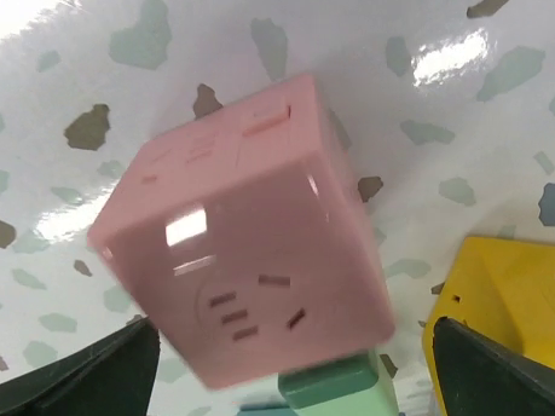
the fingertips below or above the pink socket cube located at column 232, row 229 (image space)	below
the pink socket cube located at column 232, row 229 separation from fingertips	6 cm
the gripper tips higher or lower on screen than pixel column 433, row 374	higher
